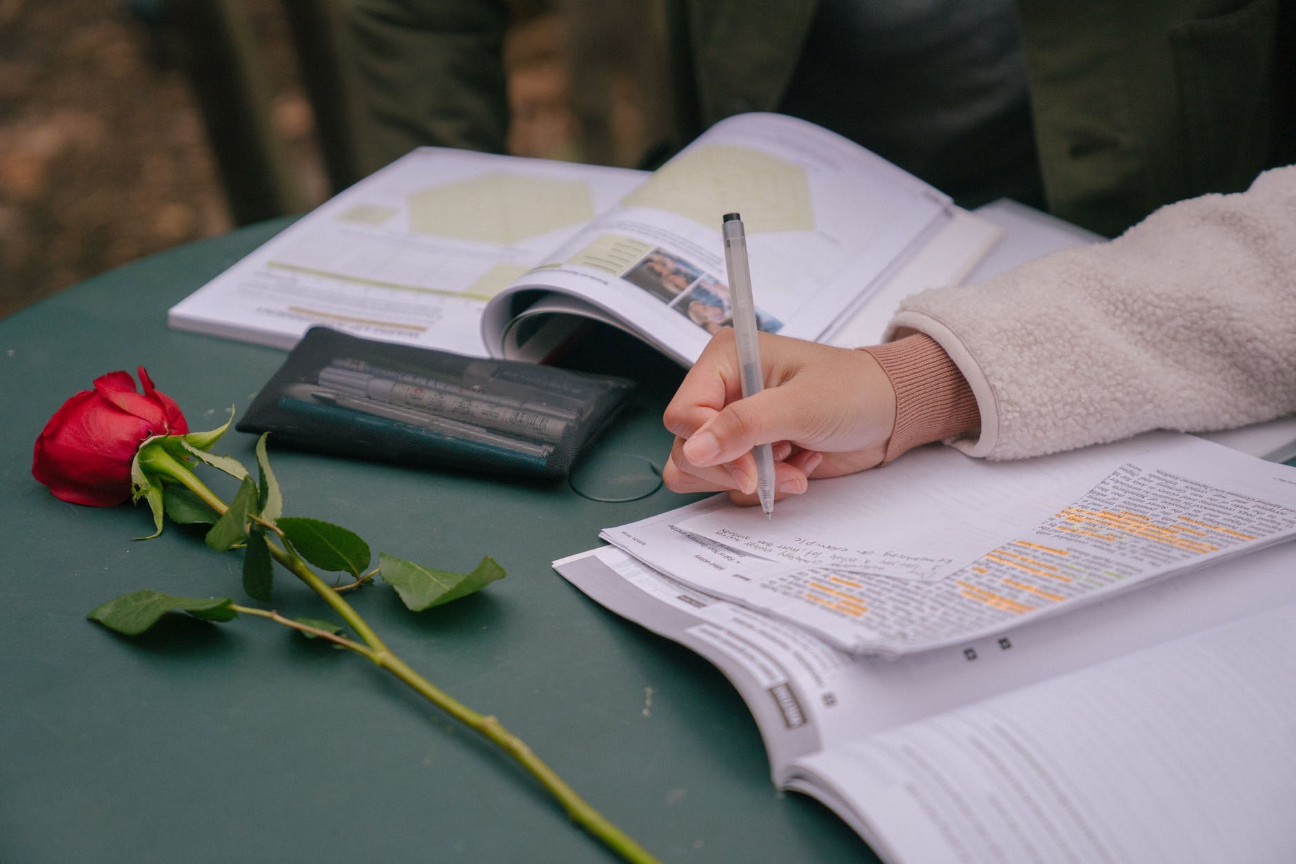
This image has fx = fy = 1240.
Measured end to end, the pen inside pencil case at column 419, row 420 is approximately 121 millimeters.
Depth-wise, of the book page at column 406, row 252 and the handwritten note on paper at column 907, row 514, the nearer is the handwritten note on paper.
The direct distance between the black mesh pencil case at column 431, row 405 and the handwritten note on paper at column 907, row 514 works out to 216 millimeters.
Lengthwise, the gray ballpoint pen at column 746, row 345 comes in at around 125 millimeters.
